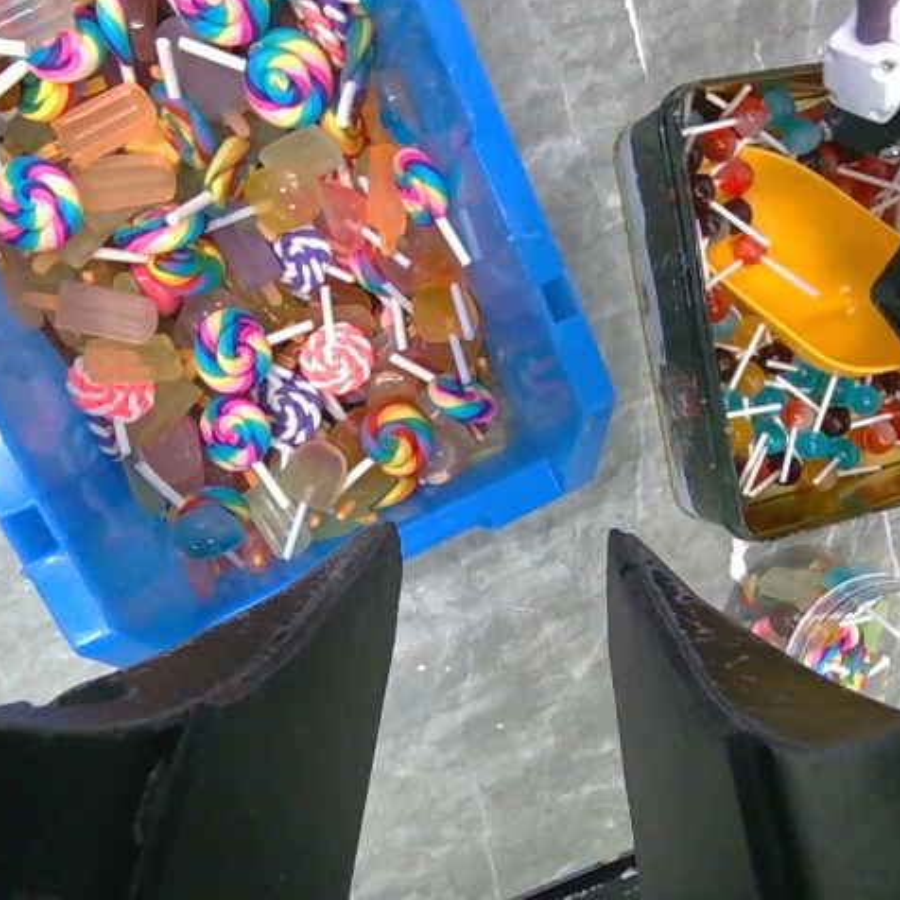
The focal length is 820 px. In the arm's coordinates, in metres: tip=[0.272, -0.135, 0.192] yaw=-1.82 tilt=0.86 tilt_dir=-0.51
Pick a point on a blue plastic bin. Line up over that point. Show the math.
Blue plastic bin: at (99, 560)
Where the gripper would land: (399, 475)
Gap right in the image ≈ -0.084 m
Gap up in the image ≈ -0.015 m
Image right, in the arm's axes = (cos(yaw), sin(yaw)) = (cos(-1.82), sin(-1.82)) = (-0.247, -0.969)
Image up, in the arm's axes = (-sin(yaw), cos(yaw)) = (0.969, -0.247)
Move = gap right * image right + gap up * image up = -0.084 * (-0.247, -0.969) + (-0.015) * (0.969, -0.247) = (0.006, 0.085) m
Goal = tip + move = (0.272, -0.135) + (0.006, 0.085) = (0.278, -0.050) m
Distance to move = sqrt(0.006^2 + 0.085^2) = 0.085 m
Lined up before the move (within 0.02 m)? 0.085 >= 0.02, so no
